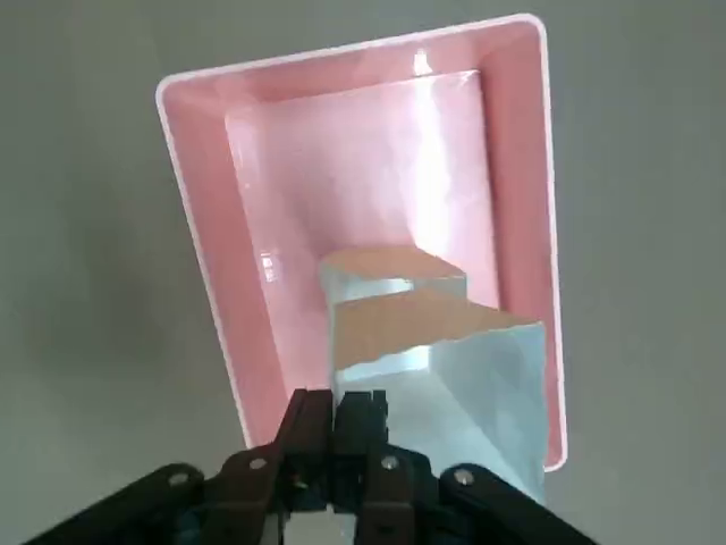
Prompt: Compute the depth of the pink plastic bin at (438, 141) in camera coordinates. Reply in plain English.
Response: 14.6 inches, roughly.

